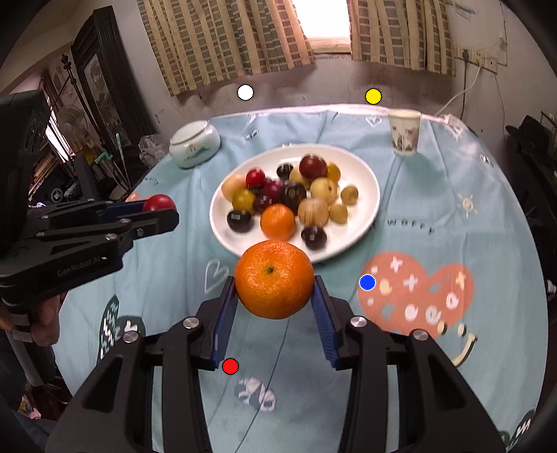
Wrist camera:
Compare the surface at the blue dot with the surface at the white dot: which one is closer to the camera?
surface at the blue dot
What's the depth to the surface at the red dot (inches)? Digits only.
7.8
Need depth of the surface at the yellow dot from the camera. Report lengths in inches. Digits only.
32.1
